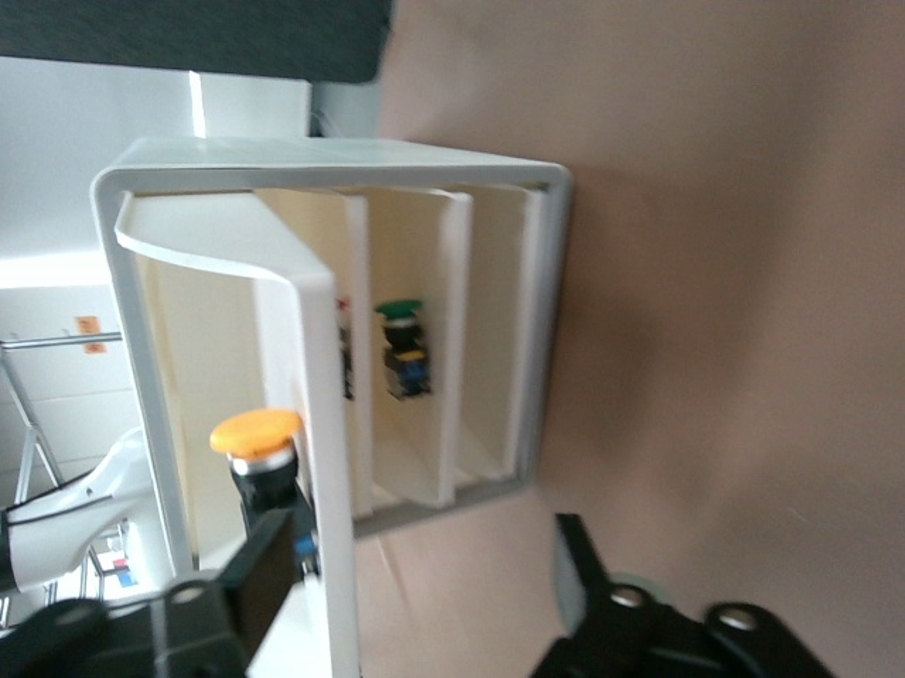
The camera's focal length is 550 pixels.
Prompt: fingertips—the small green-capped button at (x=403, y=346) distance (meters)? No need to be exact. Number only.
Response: 0.29

